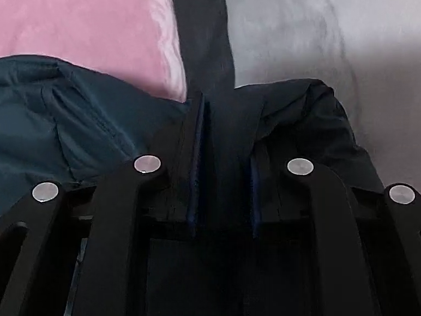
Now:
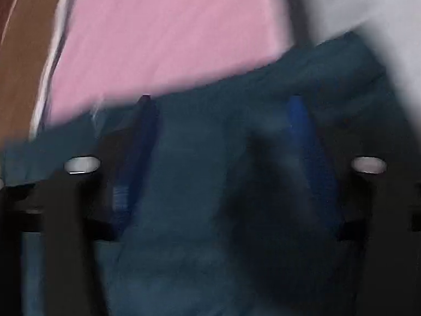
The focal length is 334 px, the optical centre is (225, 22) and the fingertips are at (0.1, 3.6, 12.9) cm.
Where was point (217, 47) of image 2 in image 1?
out of view
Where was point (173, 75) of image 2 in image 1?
[37, 37]
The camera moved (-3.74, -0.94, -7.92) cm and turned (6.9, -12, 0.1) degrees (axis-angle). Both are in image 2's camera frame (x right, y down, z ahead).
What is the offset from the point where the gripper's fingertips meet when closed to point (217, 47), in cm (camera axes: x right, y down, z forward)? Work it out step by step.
Match in image 1: out of view, so can't triangulate
Depth by eye: about 28.8 cm
Right of the camera = (x - centre x) * depth / focal length = (217 - 225) * 28.8 / 334 = -0.7 cm
Down from the camera = (y - centre y) * depth / focal length = (47 - 22) * 28.8 / 334 = 2.2 cm
From the fingertips = (right, down, depth) - fingertips = (-0.7, 2.2, 28.8) - (0.1, 3.6, 12.9) = (-0.8, -1.4, 15.9) cm
Between the fingers? no
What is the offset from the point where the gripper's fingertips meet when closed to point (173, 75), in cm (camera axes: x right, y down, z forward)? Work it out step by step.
Match in image 1: (37, 37)
Lens distortion: too large to triangulate
Depth by eye: about 30.1 cm
Right of the camera: about -4.8 cm
Down from the camera: about 4.9 cm
From the fingertips = (right, down, depth) - fingertips = (-4.8, 4.9, 30.1) - (0.1, 3.6, 12.9) = (-4.9, 1.3, 17.2) cm
Between the fingers? no
